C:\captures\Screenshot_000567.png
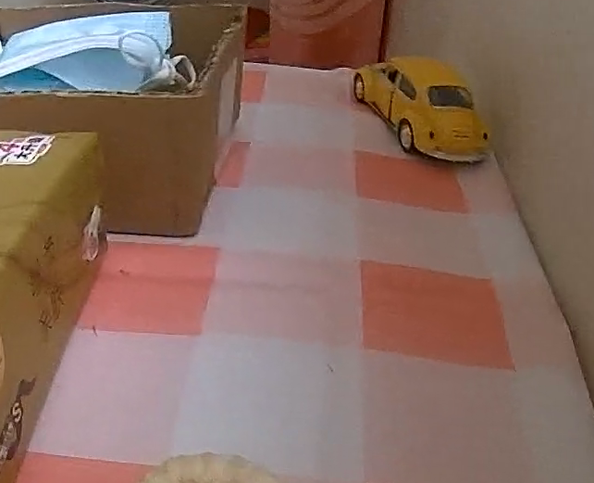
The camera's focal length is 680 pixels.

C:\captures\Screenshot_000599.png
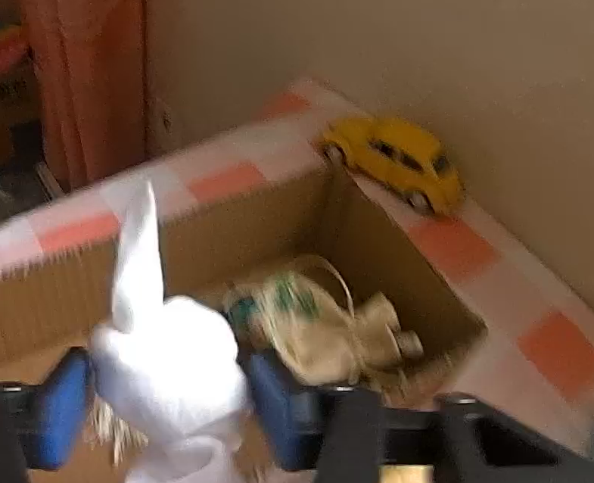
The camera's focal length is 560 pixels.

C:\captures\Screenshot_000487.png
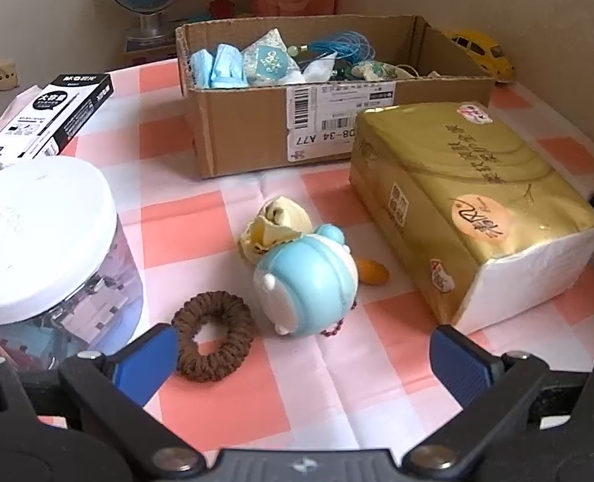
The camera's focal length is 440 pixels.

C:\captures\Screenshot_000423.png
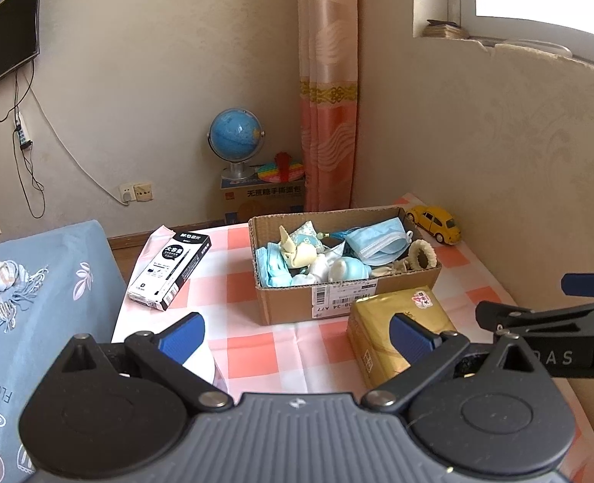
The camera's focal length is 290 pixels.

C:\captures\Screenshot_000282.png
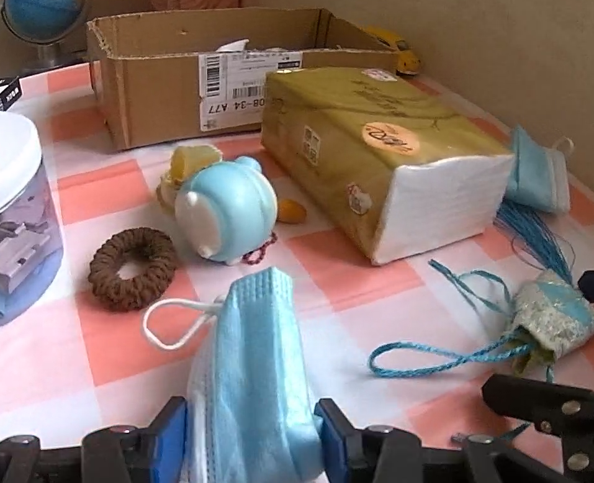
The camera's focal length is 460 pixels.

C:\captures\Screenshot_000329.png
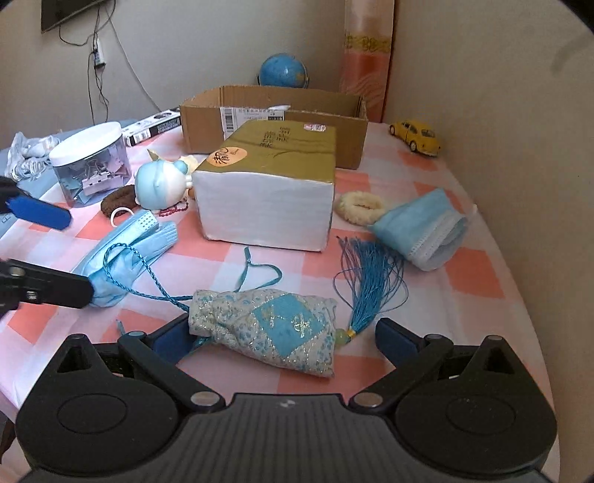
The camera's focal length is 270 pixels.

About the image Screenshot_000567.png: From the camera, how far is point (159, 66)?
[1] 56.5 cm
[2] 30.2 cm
[2]

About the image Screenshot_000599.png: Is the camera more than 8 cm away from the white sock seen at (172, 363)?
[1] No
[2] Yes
[2]

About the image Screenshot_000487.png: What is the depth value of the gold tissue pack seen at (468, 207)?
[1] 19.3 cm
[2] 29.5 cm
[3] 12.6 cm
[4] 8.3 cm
[1]

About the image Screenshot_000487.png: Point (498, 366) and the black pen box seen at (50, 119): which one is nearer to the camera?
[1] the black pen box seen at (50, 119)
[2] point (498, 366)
[2]

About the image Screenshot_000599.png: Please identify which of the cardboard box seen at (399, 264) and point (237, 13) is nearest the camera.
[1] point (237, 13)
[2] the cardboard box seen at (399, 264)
[2]

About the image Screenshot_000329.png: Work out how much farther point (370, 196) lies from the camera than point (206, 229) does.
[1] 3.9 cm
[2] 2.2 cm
[1]

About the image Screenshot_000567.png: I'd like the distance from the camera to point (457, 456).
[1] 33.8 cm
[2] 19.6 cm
[2]

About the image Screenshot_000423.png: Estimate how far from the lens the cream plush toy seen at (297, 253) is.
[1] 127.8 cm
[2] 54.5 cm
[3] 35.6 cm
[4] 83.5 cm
[3]

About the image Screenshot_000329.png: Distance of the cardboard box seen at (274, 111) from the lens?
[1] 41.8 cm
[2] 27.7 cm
[2]

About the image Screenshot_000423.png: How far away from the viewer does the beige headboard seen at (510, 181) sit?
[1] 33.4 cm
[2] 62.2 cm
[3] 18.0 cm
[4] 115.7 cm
[1]

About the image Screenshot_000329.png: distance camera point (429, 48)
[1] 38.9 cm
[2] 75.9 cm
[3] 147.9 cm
[1]

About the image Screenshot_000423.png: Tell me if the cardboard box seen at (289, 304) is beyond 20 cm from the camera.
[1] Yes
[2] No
[1]

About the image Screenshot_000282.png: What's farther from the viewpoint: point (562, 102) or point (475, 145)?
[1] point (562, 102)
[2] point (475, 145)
[1]

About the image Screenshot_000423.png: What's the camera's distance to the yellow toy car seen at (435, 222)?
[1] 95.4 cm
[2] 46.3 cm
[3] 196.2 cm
[2]

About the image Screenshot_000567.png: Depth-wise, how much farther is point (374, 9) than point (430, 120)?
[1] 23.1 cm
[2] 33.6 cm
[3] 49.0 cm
[3]

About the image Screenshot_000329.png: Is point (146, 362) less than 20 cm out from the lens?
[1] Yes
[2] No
[1]

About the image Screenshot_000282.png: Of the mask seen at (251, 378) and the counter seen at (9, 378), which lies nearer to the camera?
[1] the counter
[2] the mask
[2]

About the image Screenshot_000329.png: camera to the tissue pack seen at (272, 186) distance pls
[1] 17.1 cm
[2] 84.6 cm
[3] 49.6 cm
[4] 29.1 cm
[1]

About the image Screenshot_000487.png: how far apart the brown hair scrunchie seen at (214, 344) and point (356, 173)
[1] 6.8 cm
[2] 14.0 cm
[2]

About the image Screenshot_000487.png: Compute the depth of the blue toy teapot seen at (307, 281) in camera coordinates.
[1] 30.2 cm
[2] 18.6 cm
[2]

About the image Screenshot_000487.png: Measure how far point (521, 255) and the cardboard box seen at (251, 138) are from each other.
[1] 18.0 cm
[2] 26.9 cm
[1]

